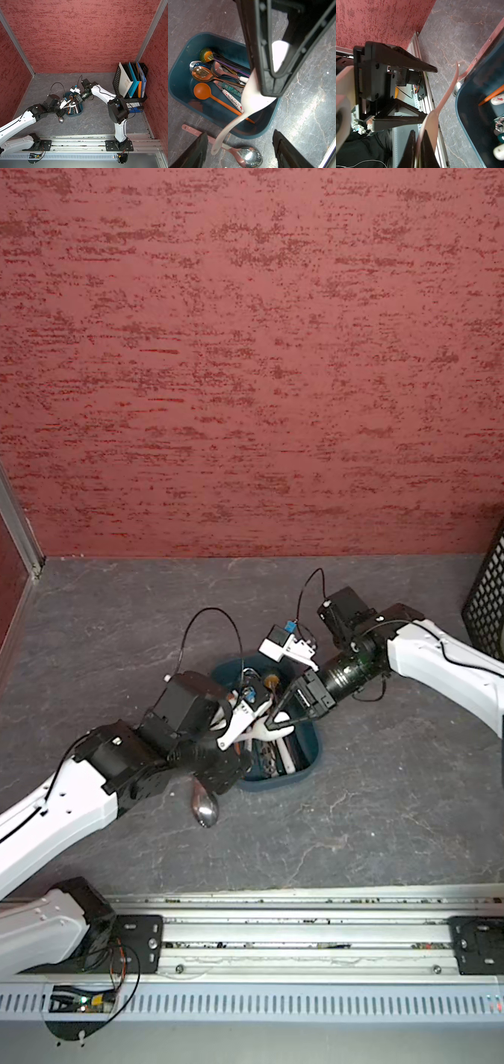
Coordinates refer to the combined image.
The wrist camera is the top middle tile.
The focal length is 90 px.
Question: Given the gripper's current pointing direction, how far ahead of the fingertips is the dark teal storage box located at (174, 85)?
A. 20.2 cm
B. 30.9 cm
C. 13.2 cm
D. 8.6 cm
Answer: C.

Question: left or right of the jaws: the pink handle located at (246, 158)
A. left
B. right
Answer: B.

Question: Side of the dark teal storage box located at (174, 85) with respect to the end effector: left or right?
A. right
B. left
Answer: B.

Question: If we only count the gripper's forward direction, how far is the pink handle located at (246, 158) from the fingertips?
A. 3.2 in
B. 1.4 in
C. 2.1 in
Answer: C.

